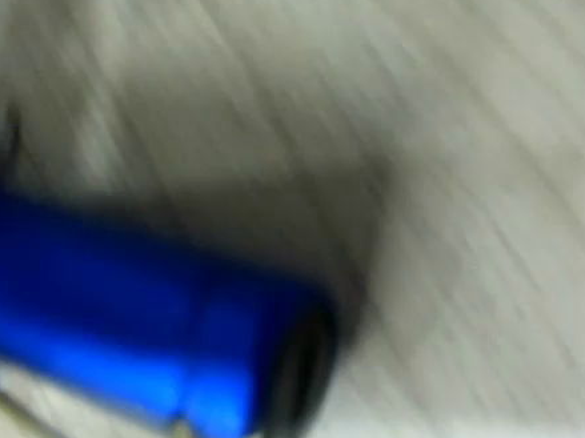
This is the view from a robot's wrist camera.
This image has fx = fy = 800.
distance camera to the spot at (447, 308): 4.5 cm
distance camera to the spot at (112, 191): 5.7 cm
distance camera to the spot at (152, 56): 5.5 cm
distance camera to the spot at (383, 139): 4.7 cm
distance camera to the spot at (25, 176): 6.1 cm
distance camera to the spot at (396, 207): 4.7 cm
